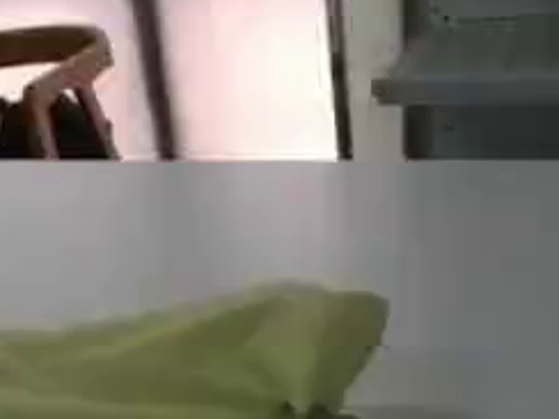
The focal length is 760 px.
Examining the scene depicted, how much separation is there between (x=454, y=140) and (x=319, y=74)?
0.427 metres

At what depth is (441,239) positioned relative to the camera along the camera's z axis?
420 mm

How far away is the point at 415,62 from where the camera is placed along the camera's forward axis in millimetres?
1153

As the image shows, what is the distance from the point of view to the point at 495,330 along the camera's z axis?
0.325 m

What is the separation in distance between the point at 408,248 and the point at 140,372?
0.567ft

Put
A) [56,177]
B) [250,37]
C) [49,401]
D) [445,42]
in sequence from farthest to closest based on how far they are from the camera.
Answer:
[250,37]
[445,42]
[56,177]
[49,401]

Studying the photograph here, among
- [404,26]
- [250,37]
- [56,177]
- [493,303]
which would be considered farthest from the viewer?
[250,37]

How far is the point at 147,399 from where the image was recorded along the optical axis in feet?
0.977

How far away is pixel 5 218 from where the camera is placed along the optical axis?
0.537 metres

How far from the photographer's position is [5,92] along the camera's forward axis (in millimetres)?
1996

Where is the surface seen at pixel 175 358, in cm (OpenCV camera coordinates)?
(-4.2, 6.0, 30.2)

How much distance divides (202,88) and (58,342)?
1.577 m

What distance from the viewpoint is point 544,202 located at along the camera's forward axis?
0.448 meters

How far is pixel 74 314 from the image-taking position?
0.386 m

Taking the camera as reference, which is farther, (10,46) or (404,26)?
(10,46)

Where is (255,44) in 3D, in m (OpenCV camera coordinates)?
(-0.055, -0.374, 1.773)

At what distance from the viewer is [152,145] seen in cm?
198.4

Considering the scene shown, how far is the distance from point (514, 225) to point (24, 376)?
27.0cm

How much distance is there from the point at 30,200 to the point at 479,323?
366 millimetres

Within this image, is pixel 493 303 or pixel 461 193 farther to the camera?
pixel 461 193

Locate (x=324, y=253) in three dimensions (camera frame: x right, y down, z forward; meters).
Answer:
(0.025, 0.024, 0.419)

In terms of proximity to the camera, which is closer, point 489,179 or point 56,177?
point 489,179

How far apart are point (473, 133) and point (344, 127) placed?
1.532 ft
